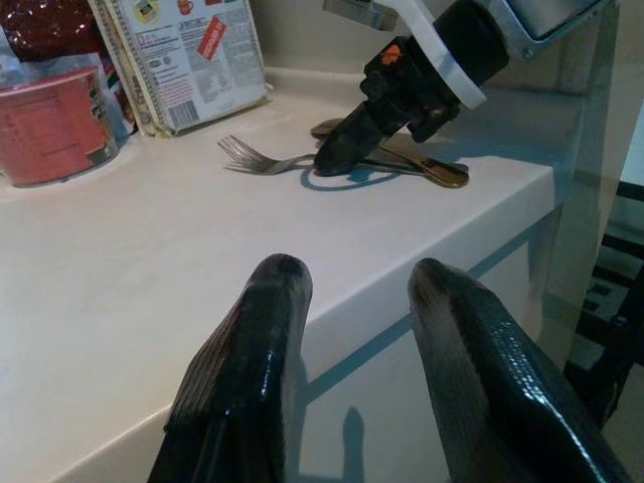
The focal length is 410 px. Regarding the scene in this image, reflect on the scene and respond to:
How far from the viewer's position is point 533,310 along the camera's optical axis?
1.203 feet

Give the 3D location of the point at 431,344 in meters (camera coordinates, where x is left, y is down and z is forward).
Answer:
(-0.022, 0.022, 0.088)

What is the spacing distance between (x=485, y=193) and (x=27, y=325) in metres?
0.256

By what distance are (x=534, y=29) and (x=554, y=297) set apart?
0.249 m

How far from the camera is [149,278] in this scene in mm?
220

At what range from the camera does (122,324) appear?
7.49 inches

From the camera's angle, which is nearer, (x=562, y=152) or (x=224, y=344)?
(x=224, y=344)

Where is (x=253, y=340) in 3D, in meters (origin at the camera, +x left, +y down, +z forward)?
(0.012, 0.016, 0.067)

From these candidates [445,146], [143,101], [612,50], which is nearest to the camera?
[612,50]

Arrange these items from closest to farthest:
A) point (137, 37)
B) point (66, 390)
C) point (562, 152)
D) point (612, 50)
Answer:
point (66, 390), point (612, 50), point (562, 152), point (137, 37)

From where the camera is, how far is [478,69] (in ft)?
0.746

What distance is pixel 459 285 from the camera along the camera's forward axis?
80mm

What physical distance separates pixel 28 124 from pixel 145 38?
0.132m

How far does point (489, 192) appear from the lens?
0.244m

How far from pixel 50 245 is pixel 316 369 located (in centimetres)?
20.9

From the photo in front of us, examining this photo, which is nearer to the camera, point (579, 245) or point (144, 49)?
point (579, 245)

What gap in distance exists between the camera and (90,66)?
0.432 meters

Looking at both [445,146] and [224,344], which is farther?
[445,146]

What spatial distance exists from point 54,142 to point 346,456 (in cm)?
35.9

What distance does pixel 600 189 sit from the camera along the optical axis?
312 mm

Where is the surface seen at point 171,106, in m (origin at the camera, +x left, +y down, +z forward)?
(0.163, -0.143, 0.427)

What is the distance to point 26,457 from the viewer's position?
139 mm

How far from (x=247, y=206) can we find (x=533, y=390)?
238 mm
